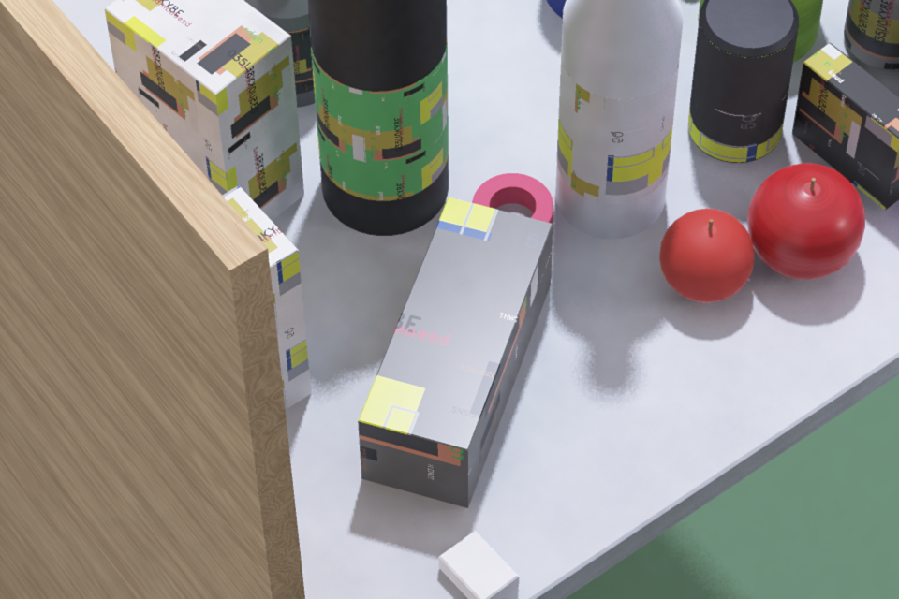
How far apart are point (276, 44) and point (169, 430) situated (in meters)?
0.371

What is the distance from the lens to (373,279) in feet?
5.874

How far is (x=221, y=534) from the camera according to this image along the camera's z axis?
142.4 centimetres

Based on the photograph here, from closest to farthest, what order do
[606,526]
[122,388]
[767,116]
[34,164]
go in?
[34,164] < [122,388] < [606,526] < [767,116]

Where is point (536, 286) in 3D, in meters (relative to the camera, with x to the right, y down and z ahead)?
(0.056, -0.008, 1.726)

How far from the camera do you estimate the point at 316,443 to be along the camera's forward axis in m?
1.717

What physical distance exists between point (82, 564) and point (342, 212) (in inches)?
11.72

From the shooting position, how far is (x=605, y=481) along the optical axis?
5.573ft

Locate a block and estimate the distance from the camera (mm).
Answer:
(478, 569), 1645 mm

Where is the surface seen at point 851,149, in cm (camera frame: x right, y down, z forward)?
(27.4, -10.2, 180.9)

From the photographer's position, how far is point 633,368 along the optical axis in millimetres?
1748

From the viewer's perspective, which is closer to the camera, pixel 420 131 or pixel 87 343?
pixel 87 343

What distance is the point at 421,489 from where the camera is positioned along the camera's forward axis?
1686mm

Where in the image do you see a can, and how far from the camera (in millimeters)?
(742, 77), 1764 millimeters

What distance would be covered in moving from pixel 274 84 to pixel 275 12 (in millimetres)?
100

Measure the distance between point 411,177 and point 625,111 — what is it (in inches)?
6.23

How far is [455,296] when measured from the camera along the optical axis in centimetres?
169.5

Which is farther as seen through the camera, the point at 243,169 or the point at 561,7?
the point at 561,7

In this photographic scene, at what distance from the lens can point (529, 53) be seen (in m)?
1.903
